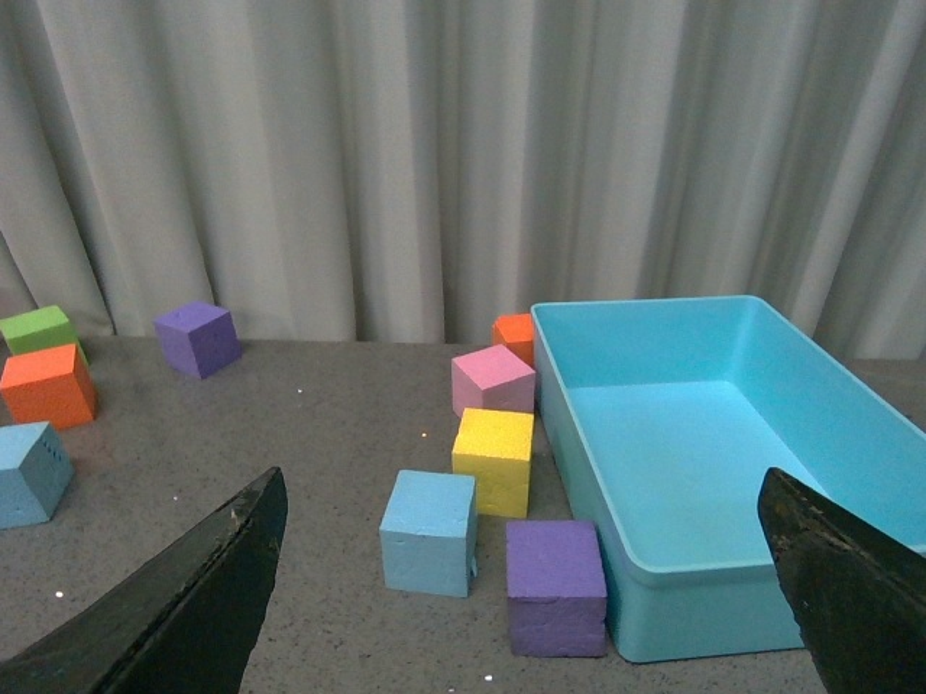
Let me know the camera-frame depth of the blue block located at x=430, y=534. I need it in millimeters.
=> 376mm.
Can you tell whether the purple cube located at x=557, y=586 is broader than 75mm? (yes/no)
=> No.
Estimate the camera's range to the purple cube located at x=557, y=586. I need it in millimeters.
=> 338mm.
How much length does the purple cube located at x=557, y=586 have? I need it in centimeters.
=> 8.3cm.
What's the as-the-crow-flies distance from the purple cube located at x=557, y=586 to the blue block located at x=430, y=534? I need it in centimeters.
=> 8.8cm.
